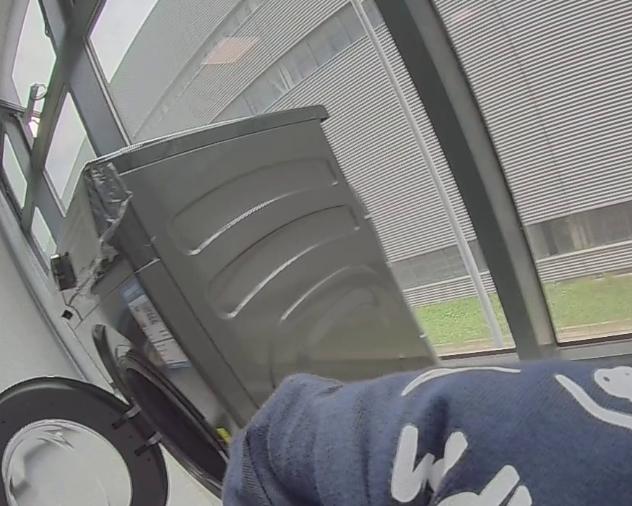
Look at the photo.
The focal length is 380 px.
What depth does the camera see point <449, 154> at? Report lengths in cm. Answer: 76.8 centimetres
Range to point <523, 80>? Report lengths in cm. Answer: 74.0 centimetres
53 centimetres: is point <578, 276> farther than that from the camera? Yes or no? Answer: yes
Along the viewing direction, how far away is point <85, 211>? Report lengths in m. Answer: 0.387 metres
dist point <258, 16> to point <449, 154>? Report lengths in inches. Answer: 29.8 inches
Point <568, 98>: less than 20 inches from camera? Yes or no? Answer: no
